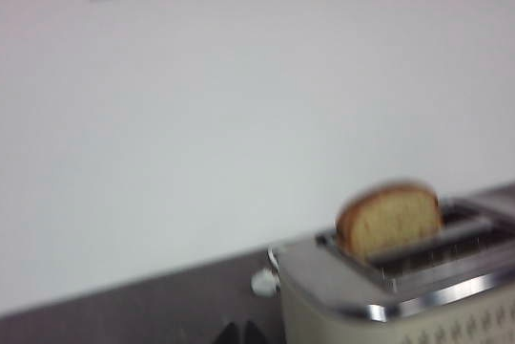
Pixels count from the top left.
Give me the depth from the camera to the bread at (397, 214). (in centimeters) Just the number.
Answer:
39.8
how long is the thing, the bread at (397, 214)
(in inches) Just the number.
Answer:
4.0
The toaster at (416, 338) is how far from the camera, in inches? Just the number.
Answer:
12.2
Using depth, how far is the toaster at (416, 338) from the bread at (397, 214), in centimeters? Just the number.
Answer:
12.9
